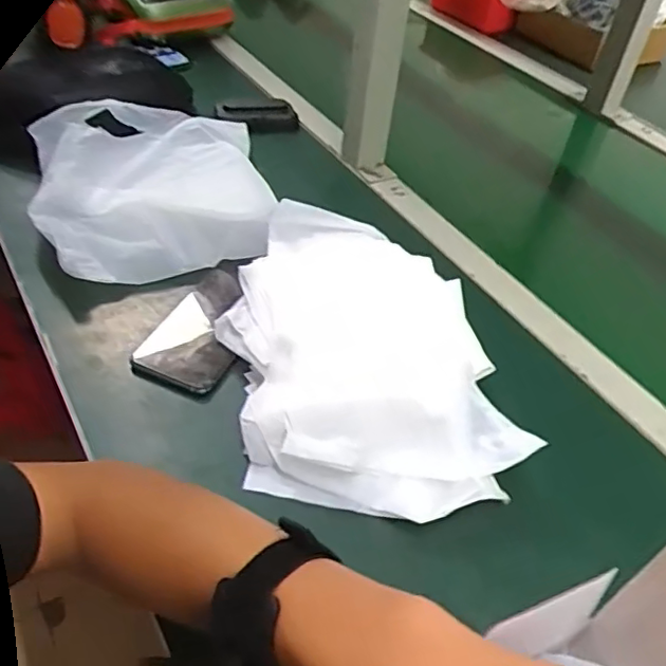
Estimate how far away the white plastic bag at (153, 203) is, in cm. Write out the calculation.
Edges: (30, 201), (277, 201)
Actual span ≈ 25.9 cm
Span in pixels = 277 − 30 = 247 px
Focal length ≈ 640 px
Distance = focal length × actual span ÷ span in pixels = 640 × 25.9 ÷ 247 = 67.1 cm
